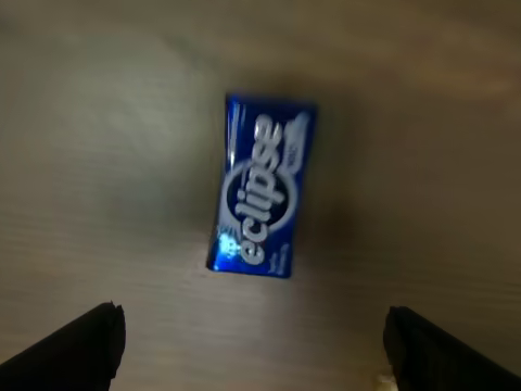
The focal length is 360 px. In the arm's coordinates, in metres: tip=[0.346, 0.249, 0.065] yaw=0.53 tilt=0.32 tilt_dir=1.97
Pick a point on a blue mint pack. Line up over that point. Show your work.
Blue mint pack: at (263, 186)
Going straight down, the gripper lands at: (255, 248)
Error right in the image ≈ 0.003 m
Error up in the image ≈ 0.027 m
Image right, in the arm's axes = (cos(yaw), sin(yaw)) = (cos(0.53), sin(0.53)) = (0.863, 0.506)
Image up, in the arm's axes = (-sin(yaw), cos(yaw)) = (-0.506, 0.863)
Move = error right · image right + error up · image up = 0.003 · (0.863, 0.506) + 0.027 · (-0.506, 0.863) = (-0.011, 0.025) m
Goal = tip + move = (0.346, 0.249) + (-0.011, 0.025) = (0.335, 0.274) m
Distance to move = √((-0.011)² + 0.025²) = 0.027 m
Lined up before the move (within 0.02 m)? 0.027 ≥ 0.02, so no
